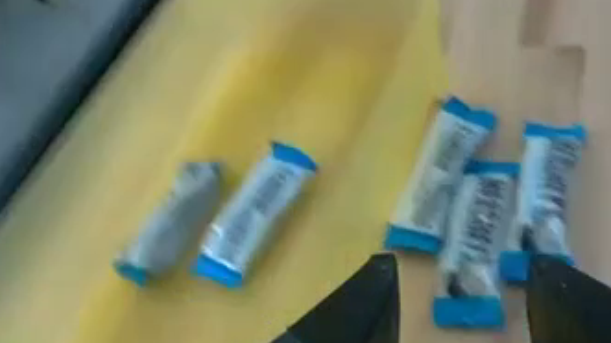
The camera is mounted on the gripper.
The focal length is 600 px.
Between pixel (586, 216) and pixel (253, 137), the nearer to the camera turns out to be pixel (586, 216).
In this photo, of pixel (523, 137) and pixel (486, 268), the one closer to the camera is pixel (486, 268).
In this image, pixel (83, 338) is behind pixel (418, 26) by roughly 0.051 meters.
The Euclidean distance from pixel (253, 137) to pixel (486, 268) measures 0.189 meters.
